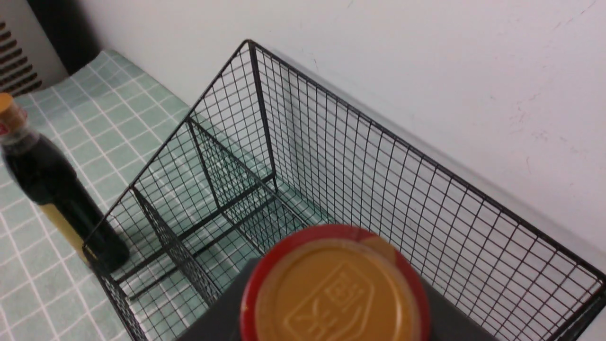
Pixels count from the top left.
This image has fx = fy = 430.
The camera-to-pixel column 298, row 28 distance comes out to 16 inches.
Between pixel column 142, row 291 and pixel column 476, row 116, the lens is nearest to pixel column 476, row 116.
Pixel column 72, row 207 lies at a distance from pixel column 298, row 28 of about 13 inches.
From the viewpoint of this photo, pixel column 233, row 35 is 21 inches away.
